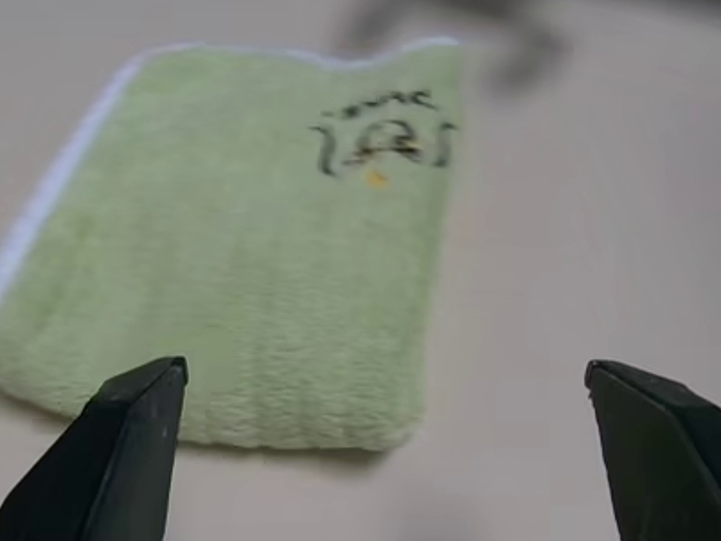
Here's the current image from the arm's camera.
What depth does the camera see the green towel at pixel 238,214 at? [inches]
10 inches.
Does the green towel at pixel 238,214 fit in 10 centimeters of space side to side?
No.
